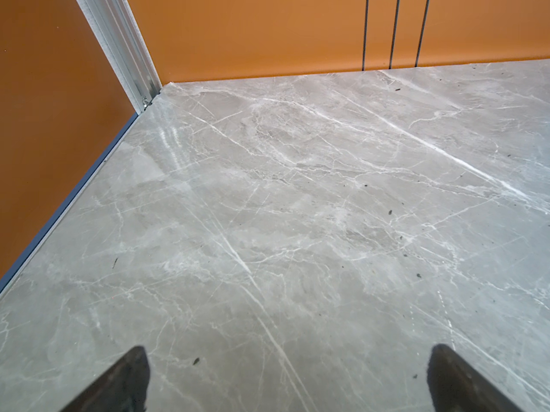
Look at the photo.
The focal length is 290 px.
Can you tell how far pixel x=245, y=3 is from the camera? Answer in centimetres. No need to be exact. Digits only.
38
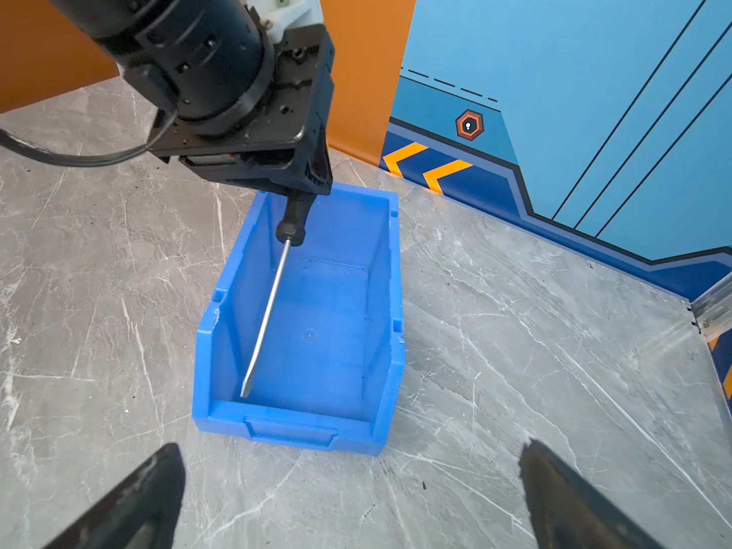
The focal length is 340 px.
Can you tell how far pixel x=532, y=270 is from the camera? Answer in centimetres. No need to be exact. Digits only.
53
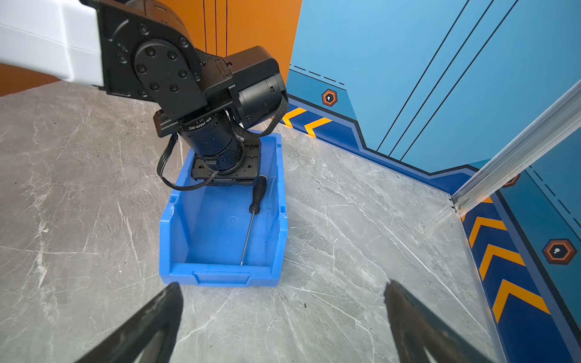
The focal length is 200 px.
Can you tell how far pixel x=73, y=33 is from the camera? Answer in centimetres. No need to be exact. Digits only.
12
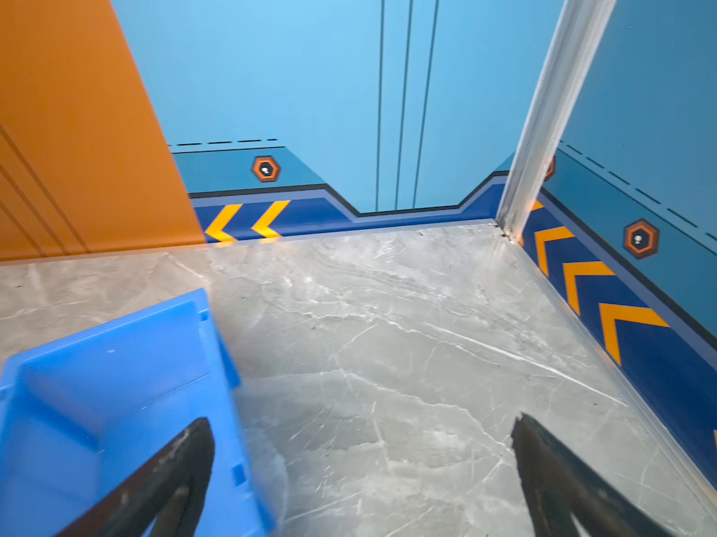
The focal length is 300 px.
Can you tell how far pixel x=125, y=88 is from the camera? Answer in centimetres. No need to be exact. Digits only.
40
